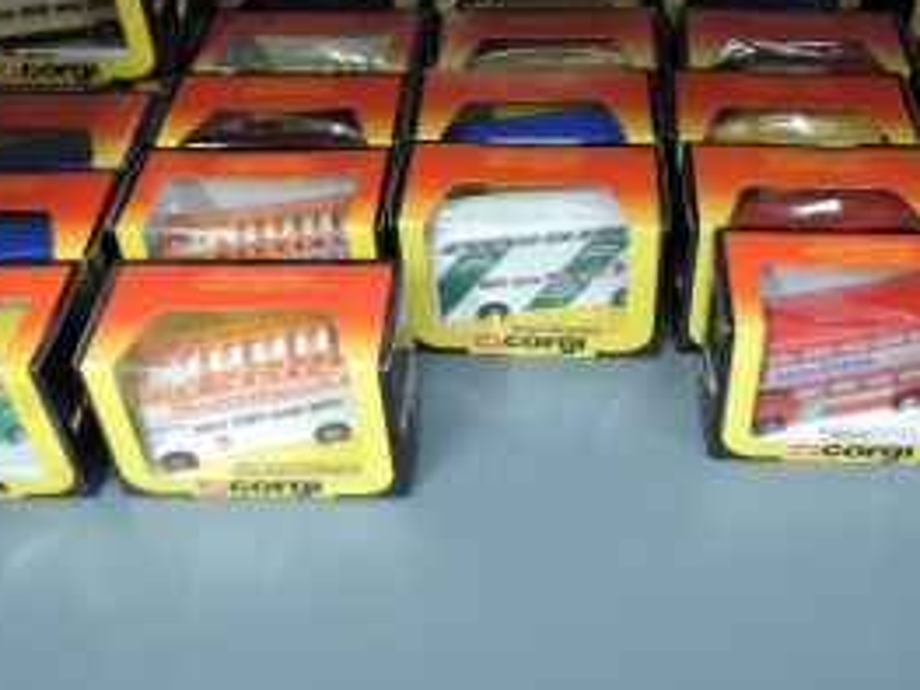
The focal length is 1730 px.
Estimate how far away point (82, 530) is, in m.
0.819
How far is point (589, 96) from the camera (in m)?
0.911
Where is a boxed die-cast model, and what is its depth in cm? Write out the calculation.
Pixel: (253, 380)
Edge pixels: (78, 366), (411, 394)
Size in the image = √((411 - 78)² + (394 - 366)²) = 334 px
Real size ≈ 15.2 cm
Depth = focal length × real size / size in the image = 1730 × 15.2 / 334 = 78.7 cm
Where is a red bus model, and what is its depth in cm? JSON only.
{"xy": [865, 348], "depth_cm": 79.4}
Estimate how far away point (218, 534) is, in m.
0.820
